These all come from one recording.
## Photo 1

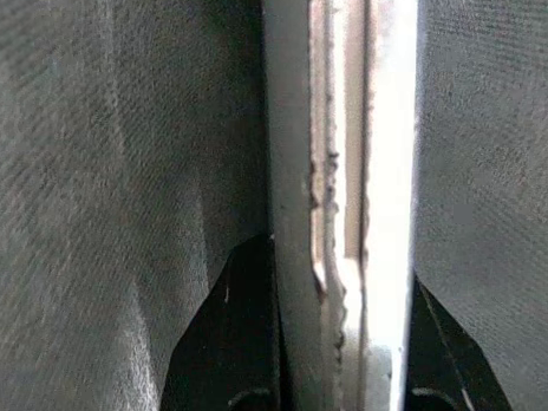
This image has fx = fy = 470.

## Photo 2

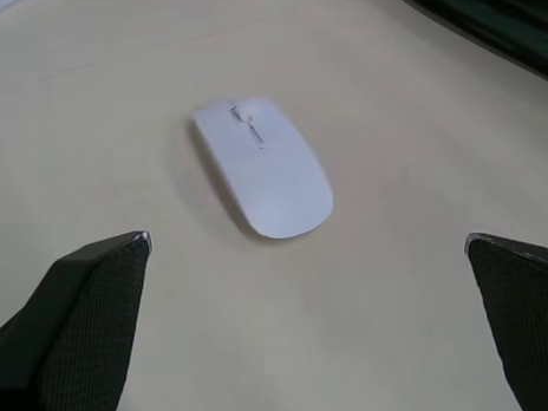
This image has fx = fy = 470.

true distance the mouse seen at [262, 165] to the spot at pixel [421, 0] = 0.269 metres.
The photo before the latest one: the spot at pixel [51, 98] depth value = 0.068 metres.
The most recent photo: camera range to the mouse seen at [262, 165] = 0.269 metres.
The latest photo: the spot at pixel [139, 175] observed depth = 0.272 metres.
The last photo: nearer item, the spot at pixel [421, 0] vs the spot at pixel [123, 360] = The spot at pixel [123, 360].
